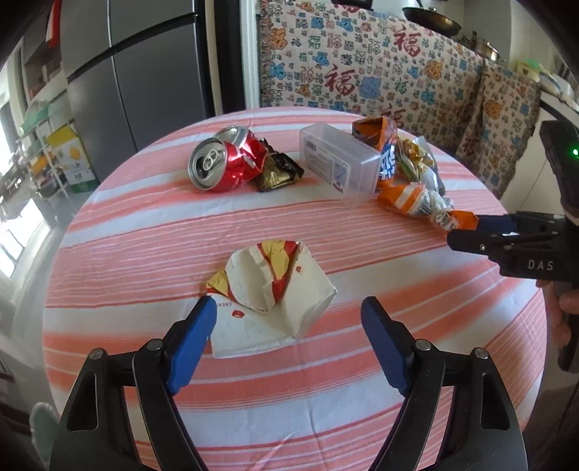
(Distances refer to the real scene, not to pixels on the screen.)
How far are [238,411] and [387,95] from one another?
99.6cm

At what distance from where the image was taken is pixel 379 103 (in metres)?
0.725

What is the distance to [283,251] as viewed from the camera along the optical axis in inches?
5.52

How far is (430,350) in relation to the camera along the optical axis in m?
0.063

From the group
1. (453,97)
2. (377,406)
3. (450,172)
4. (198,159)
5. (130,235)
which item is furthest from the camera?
(453,97)

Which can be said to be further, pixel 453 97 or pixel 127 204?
pixel 453 97

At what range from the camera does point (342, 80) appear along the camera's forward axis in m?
0.677

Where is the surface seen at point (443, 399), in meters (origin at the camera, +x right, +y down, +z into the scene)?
(0.109, 0.111, 0.096)

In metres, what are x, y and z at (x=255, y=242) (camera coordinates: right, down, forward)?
(-0.027, 0.003, 0.184)

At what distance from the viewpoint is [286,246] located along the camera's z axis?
14.0 centimetres

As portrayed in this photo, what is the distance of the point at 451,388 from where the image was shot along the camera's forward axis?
10.0 centimetres

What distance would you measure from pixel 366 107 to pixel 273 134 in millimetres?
658

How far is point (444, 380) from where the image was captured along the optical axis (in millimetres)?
53

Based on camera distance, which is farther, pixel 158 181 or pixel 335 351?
pixel 158 181

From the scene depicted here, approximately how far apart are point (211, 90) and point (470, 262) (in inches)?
37.17

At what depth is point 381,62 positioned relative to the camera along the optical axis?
58.7 cm

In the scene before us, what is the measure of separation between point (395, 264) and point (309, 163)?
141mm

